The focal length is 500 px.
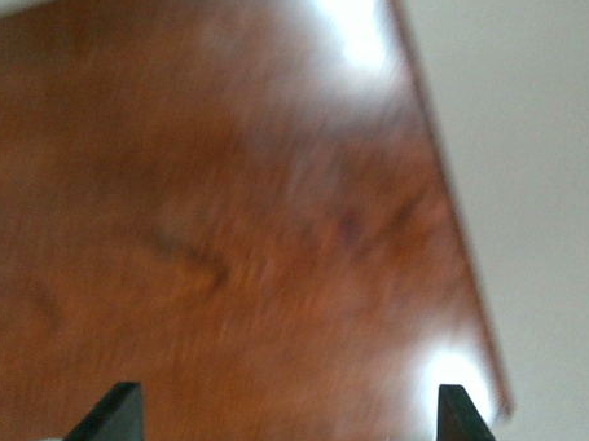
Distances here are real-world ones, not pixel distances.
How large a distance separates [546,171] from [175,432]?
36.0 cm

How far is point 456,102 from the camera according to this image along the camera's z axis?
0.434 meters

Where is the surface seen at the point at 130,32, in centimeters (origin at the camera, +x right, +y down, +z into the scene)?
(-8.1, -9.2, 25.0)

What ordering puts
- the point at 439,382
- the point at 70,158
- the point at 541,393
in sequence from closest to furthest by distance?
the point at 439,382, the point at 70,158, the point at 541,393

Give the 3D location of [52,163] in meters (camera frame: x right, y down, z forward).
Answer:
(-0.120, -0.028, 0.255)

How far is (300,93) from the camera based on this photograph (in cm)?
23.9

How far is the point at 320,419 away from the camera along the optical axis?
235 millimetres

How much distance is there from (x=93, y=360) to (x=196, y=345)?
52mm

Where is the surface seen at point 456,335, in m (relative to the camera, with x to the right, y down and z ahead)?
(0.075, 0.053, 0.228)

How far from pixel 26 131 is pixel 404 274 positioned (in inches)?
7.86

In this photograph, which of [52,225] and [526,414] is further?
[526,414]

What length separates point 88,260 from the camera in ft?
0.826

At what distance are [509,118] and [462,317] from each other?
0.265 m

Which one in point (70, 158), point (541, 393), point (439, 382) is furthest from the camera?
point (541, 393)

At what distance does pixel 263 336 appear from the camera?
239 millimetres

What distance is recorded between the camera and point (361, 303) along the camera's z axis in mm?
234

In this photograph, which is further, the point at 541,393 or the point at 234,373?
the point at 541,393

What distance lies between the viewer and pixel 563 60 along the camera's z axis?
42.2 cm

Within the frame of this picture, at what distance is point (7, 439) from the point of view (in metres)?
0.256

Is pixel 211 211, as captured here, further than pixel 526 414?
No

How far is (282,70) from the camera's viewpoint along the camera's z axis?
240 mm

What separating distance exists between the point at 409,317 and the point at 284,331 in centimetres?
5.9

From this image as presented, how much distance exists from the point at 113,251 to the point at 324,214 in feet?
0.345
